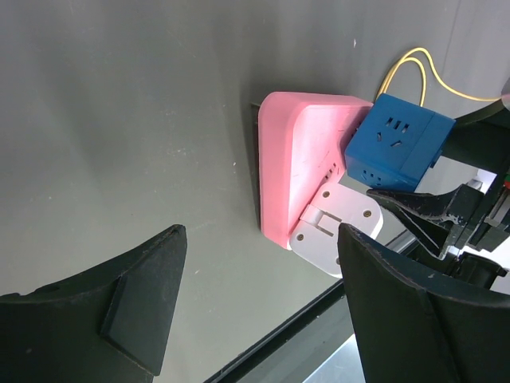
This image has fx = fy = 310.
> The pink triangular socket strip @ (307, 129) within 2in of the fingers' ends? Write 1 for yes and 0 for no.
0
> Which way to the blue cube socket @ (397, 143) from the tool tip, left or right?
Right.
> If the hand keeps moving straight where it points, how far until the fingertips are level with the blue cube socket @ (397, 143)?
I'd say 10.0cm.
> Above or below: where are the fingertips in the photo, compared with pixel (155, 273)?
The fingertips appear above pixel (155, 273) in the photo.
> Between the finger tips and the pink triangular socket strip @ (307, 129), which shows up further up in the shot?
In the shot, the pink triangular socket strip @ (307, 129) appears further up.
